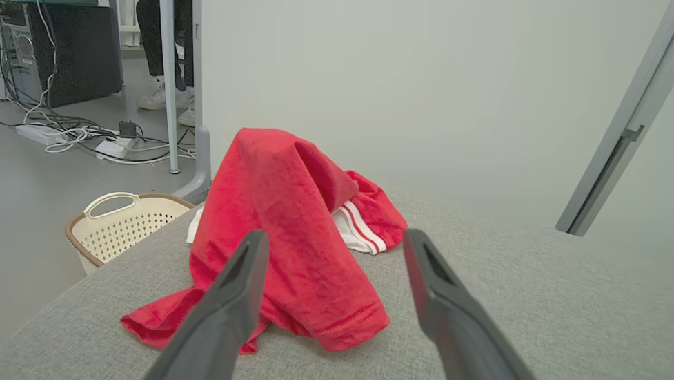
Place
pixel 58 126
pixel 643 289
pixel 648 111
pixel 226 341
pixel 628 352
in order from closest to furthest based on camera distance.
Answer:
pixel 226 341 → pixel 628 352 → pixel 643 289 → pixel 648 111 → pixel 58 126

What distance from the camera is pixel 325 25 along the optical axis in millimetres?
806

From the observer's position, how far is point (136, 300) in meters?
0.26

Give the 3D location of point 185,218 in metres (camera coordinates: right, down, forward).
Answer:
(-0.171, 0.033, 0.386)

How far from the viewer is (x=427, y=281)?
0.264 ft

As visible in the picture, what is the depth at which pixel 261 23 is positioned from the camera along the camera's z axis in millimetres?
854

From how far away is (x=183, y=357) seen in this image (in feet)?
0.20

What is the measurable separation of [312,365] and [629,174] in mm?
805

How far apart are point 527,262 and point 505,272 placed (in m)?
0.04

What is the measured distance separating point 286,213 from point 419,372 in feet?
0.46

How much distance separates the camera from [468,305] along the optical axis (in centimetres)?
7.2

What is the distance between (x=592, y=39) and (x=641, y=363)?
62.9 centimetres

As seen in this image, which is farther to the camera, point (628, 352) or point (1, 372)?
point (628, 352)

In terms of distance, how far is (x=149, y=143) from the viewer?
152.6 centimetres

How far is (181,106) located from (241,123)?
4.012 feet

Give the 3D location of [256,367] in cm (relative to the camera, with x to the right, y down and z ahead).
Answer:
(-5.3, 11.6, 21.6)

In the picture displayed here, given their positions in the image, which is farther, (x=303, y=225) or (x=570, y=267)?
(x=570, y=267)

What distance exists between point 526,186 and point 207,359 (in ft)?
2.79

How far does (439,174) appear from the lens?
2.741 feet

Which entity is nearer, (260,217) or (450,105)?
(260,217)

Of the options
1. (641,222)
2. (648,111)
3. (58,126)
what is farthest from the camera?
(58,126)

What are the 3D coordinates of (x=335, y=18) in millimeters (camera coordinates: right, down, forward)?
(-3, -384, 791)

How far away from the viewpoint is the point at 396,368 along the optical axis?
222 millimetres
